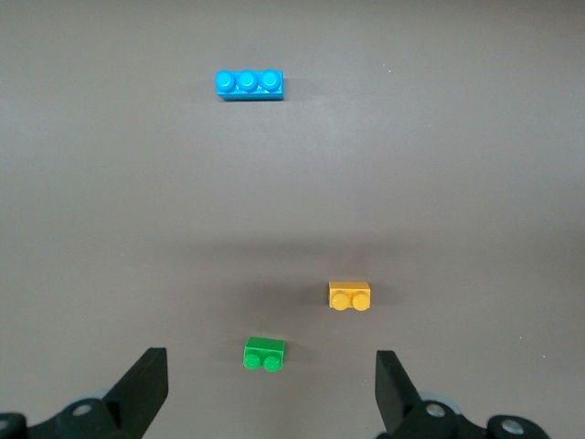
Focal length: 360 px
does the block near (247, 84) fall within 100 cm of gripper tips
1) No 2) Yes
2

does the green brick near (265, 352) fall within 80 cm of gripper tips
1) No 2) Yes
2

